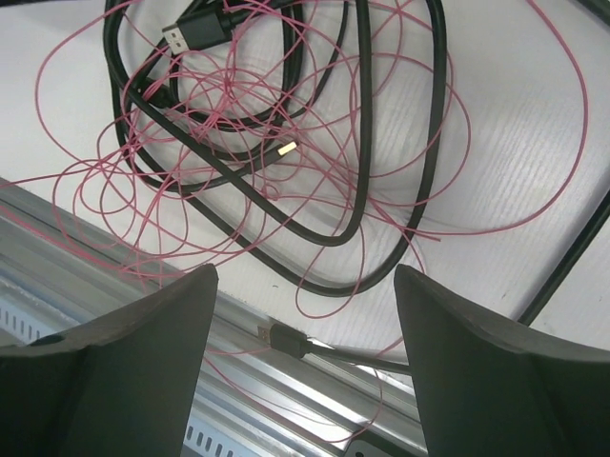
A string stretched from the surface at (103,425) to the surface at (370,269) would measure 18.7 cm.
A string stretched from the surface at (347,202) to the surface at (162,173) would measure 13.9 cm.
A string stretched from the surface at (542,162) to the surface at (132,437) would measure 21.5 cm.
